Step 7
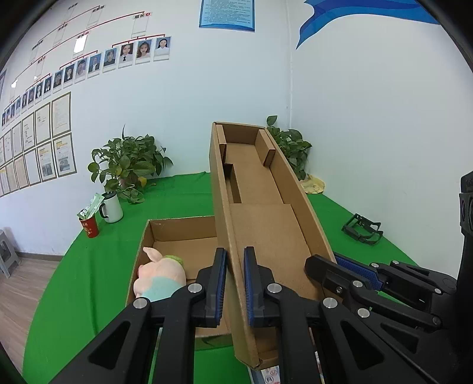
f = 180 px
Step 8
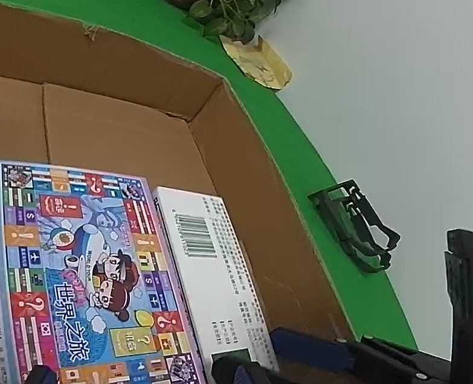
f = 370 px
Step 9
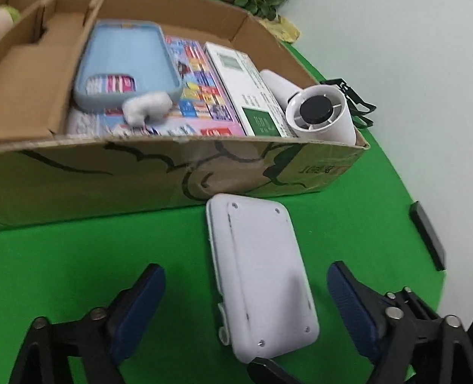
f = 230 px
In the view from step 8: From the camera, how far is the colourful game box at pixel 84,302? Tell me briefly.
Roughly 16.3 centimeters.
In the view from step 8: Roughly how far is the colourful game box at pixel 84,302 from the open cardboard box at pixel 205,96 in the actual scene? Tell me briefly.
approx 28.7 centimeters
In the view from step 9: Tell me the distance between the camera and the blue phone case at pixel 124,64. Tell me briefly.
Looks like 15.4 centimeters.
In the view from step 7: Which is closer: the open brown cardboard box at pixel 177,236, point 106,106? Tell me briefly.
The open brown cardboard box at pixel 177,236.
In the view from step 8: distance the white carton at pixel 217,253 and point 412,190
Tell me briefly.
Straight line: 48.6 centimeters.
